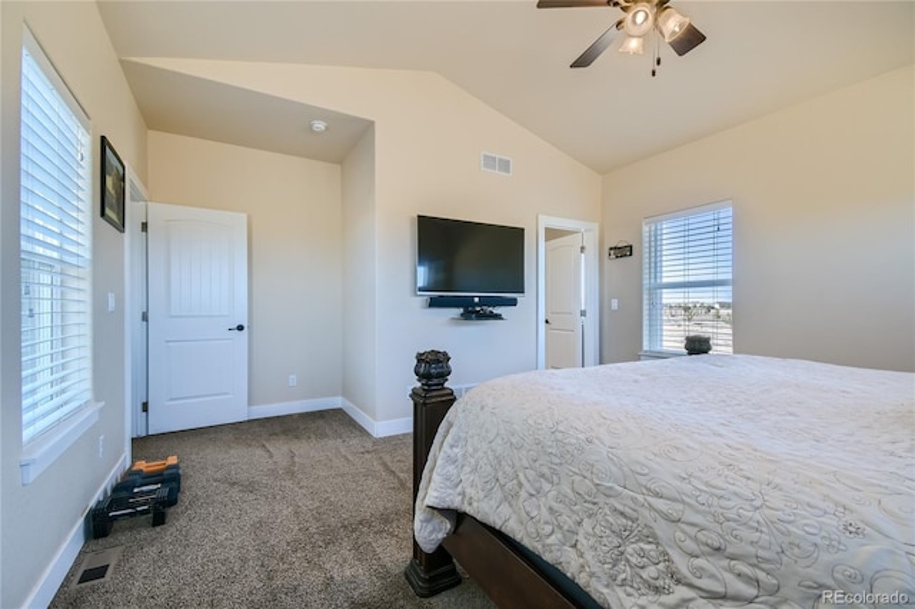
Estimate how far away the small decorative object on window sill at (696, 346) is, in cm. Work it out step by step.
Opposite edges: (683, 345), (711, 345)
Physical size ≈ 16.1 cm
Size in the image = 711 - 683 = 28 px
Focal length ≈ 410 px
Distance = focal length × physical size / size in the image = 410 × 16.1 / 28 = 235.8 cm
